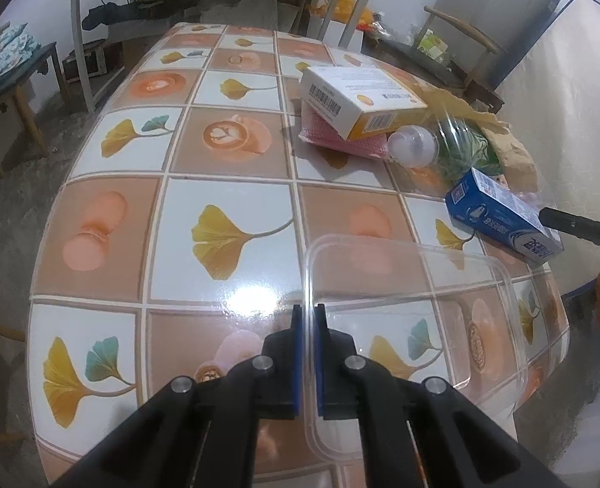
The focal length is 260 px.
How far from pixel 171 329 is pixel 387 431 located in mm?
122

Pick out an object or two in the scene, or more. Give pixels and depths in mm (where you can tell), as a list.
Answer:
- clear bottle [419,146]
- yellow-and-white box [360,102]: 173 mm
- clear plastic container [415,318]
- blue-and-white carton [503,220]: 216 mm
- tiled table [224,233]: 166 mm

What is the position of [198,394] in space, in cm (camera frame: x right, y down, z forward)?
(-3.2, 4.7, 6.8)

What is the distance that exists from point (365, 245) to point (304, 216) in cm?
5.0

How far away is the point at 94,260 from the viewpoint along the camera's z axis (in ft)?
0.426

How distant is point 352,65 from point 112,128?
1.308ft

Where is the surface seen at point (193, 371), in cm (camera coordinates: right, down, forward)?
(-5.8, 6.8, 12.0)

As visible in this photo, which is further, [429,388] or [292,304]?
[292,304]

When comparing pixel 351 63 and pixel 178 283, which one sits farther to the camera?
pixel 351 63

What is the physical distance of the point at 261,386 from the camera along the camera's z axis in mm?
73

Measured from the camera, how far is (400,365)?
0.494ft

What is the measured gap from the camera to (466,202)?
0.718 ft

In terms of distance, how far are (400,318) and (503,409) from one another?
151 mm

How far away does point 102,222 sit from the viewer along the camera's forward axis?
143 mm

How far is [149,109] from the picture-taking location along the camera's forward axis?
0.207 m

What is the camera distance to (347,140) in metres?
0.190

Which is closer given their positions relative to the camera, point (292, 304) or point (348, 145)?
point (292, 304)

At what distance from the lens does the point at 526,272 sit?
0.236 metres
